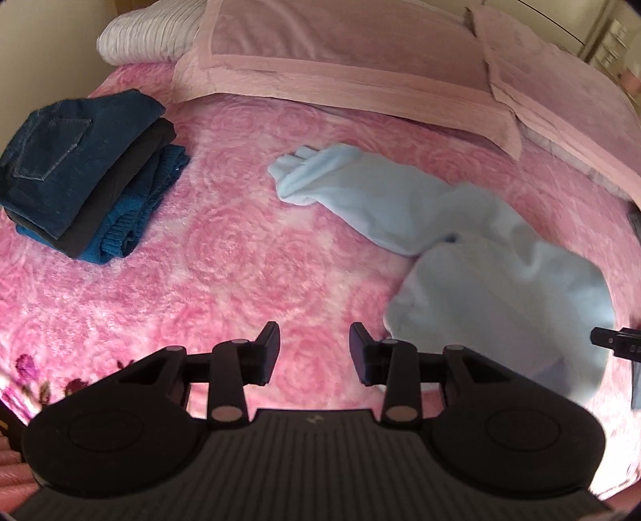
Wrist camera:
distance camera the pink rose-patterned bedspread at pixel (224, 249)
16.1 inches from the camera.

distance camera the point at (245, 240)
16.5 inches from the camera.

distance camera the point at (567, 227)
20.0 inches from the camera.

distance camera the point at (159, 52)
21.0 inches from the camera.

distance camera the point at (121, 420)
2.0 inches from the camera.

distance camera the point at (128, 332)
13.1 inches from the camera.

